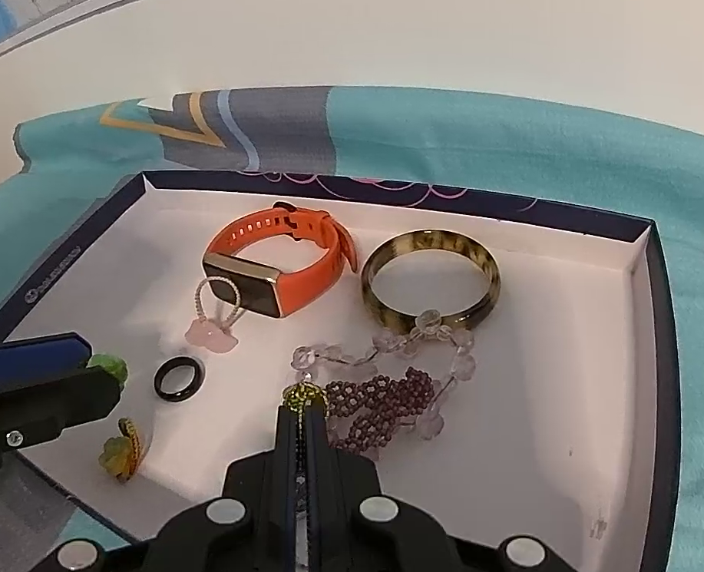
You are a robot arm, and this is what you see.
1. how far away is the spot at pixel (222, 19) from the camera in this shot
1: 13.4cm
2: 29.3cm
2
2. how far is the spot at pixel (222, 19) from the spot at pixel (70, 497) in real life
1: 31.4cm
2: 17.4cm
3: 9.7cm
1
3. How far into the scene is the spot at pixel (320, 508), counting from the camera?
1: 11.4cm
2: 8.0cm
2
